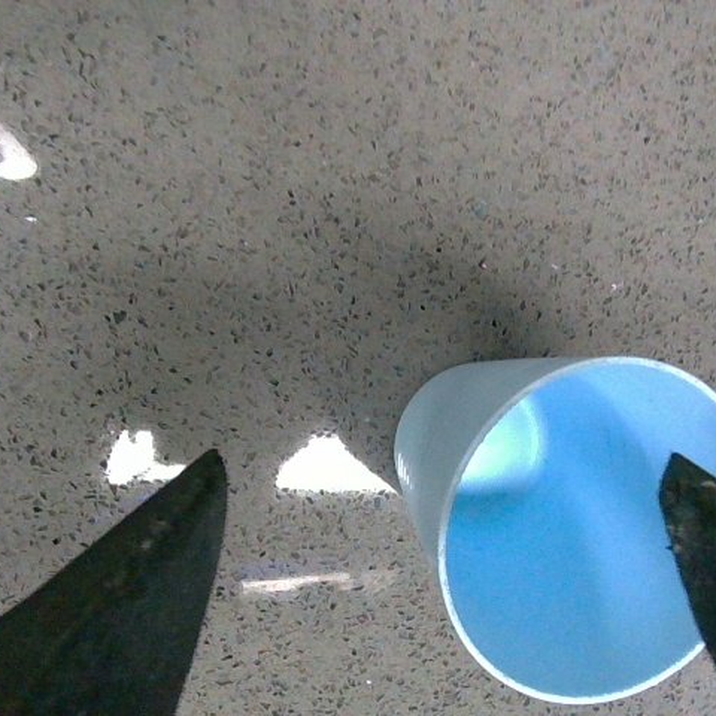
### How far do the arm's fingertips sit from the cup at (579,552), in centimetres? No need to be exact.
roughly 8 centimetres

